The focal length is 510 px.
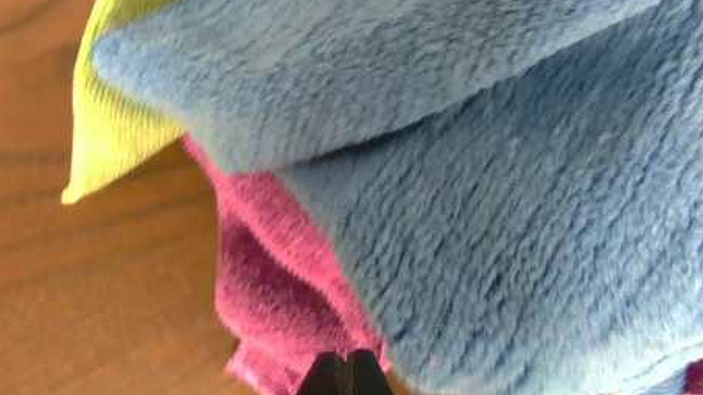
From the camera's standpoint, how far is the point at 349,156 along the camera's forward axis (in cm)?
13.9

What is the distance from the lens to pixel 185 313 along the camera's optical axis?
0.21m

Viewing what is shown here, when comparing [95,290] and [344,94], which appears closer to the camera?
[344,94]

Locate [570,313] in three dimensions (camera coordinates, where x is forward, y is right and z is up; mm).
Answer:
(127, 55, -29)

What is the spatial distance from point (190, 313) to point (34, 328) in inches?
2.49

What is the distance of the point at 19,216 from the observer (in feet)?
0.68

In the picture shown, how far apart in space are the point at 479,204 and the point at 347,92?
0.04 metres

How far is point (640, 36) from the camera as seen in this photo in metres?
0.13

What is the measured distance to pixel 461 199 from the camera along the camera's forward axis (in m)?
0.13

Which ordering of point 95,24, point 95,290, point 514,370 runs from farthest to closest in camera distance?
1. point 95,290
2. point 95,24
3. point 514,370

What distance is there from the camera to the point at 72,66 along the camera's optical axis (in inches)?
8.47

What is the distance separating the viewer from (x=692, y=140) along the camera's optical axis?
128mm

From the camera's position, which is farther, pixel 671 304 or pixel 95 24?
pixel 95 24

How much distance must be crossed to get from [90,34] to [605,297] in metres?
0.18

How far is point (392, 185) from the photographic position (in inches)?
5.28

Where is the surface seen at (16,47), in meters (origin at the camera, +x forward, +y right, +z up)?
(0.214, -0.144, 0.065)

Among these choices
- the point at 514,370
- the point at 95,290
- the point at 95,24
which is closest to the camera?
the point at 514,370

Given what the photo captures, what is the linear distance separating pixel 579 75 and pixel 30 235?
0.21 m

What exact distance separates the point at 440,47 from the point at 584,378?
0.09m

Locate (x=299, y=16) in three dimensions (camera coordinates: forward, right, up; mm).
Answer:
(148, -15, 53)

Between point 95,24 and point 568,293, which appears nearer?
point 568,293

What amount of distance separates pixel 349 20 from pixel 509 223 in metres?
0.07

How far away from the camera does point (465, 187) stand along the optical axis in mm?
132
